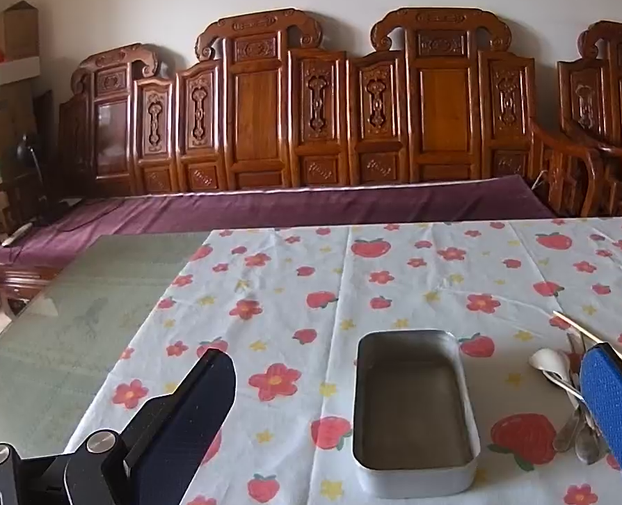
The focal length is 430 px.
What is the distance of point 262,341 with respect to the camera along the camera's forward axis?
63.0 centimetres

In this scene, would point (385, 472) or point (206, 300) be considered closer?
point (385, 472)

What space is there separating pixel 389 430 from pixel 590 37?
159.7cm

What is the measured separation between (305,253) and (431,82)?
3.068ft

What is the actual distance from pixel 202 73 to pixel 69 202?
32.59 inches

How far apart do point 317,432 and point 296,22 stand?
1.444m

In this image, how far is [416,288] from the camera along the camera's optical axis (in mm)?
702

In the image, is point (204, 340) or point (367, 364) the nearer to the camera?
point (367, 364)

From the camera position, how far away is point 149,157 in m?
1.710

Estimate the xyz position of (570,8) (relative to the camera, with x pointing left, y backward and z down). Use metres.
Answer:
(-0.953, -1.224, -0.952)

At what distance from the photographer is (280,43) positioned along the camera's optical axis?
4.865ft

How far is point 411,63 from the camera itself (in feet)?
4.635

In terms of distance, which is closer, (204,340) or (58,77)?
(204,340)

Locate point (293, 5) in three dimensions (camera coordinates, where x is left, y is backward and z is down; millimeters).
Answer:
(111, -1454, -935)

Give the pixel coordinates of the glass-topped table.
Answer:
(40, 348)

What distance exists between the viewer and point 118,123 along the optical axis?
1.712 metres

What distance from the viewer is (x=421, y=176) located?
1.507 m

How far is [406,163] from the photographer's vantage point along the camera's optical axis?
4.939 feet
